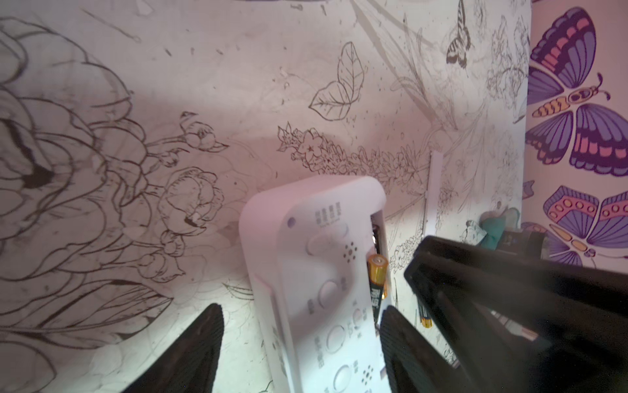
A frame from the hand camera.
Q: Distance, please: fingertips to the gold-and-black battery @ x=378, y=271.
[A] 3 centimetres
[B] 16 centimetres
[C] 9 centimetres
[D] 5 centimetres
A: [D]
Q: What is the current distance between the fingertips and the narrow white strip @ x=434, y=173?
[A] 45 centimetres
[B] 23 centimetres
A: [B]
